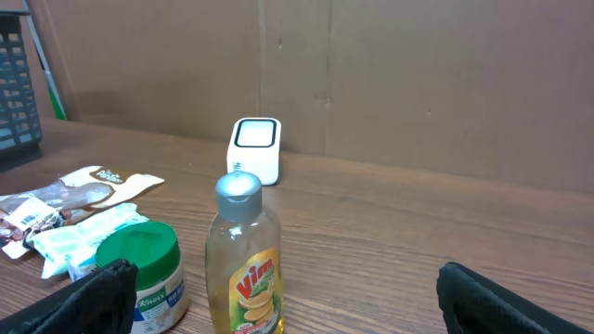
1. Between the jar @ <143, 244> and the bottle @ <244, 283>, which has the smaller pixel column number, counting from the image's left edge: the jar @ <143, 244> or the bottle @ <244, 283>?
The jar
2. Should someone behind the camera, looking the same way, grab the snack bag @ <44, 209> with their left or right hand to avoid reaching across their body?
Left
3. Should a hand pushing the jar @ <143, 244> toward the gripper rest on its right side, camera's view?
No
